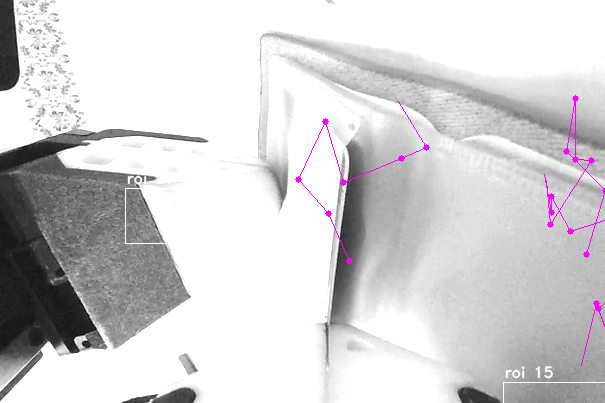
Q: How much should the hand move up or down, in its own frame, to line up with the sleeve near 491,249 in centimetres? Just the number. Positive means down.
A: -3.2
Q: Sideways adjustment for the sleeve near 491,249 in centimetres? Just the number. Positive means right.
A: +2.8
